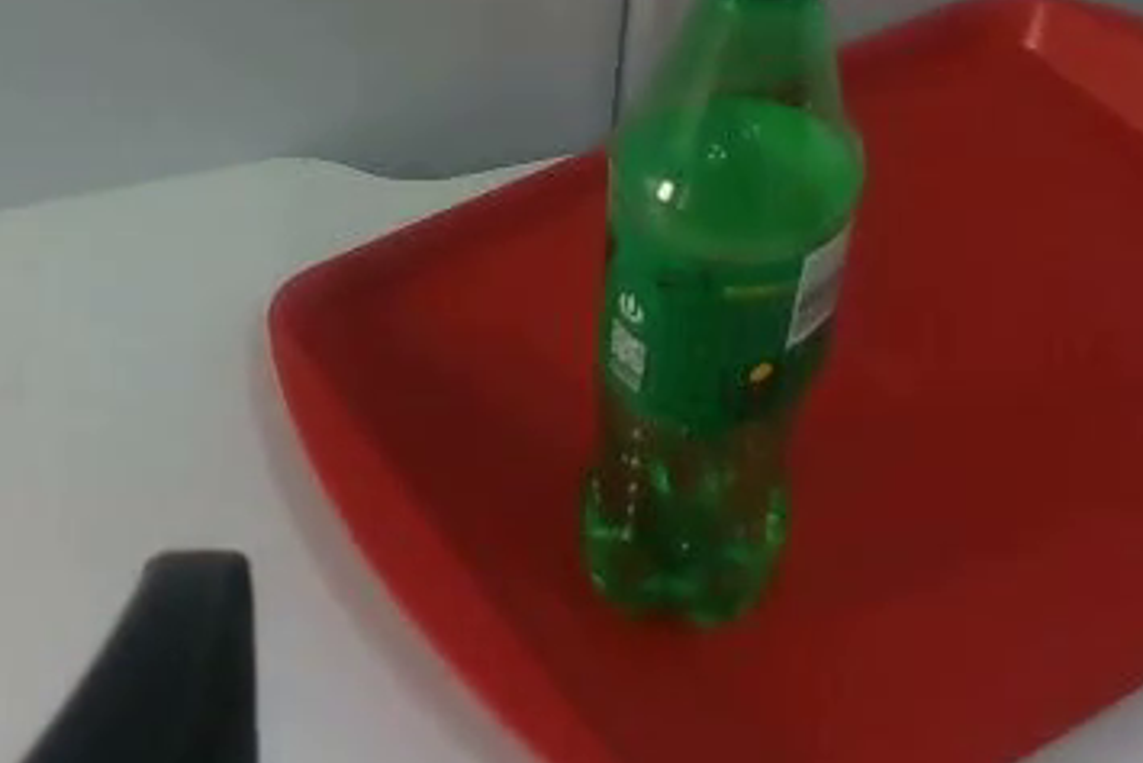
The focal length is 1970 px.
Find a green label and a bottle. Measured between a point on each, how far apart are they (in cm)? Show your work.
Green label: pixel (706, 346), depth ≈ 49.0 cm
Bottle: pixel (735, 156), depth ≈ 46.1 cm
Offset in the image plane ≈ 4.7 cm
Depth offset = 49.0 − 46.1 = 2.9 cm
Total distance = √(offset in the image plane² + depth offset²) = √(4.7² + 2.9²) = 5.5 cm
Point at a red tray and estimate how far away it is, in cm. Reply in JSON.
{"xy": [1057, 478], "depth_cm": 61.7}
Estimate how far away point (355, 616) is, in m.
0.588
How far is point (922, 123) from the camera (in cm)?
74.3
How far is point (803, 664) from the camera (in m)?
0.568
